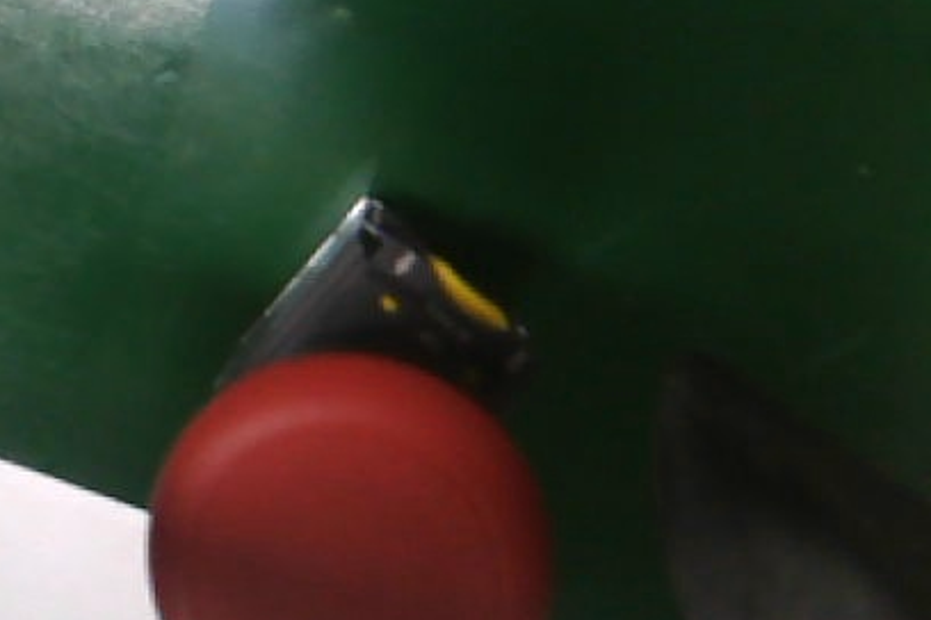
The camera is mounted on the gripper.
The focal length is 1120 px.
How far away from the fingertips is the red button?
0.8 centimeters
